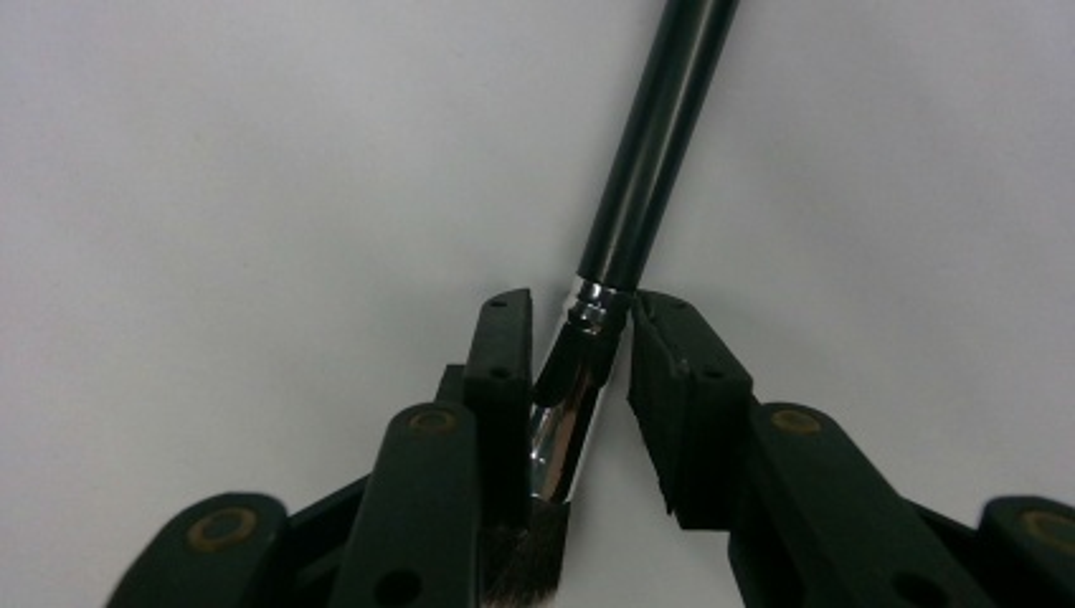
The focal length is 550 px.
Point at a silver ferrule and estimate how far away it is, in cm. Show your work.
Pixel: (599, 305)
Endpoints: (538, 498), (602, 287)
Span in the image = √((602 - 538)² + (498 - 287)²) = 220 px
Actual span ≈ 3.7 cm
Distance = focal length · actual span / span in the image = 550 · 3.7 / 220 = 9.2 cm
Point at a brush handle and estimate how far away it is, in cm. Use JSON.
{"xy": [695, 62], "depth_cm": 7.8}
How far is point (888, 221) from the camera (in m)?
0.100
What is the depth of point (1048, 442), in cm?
10.9
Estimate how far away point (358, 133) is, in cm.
9.9
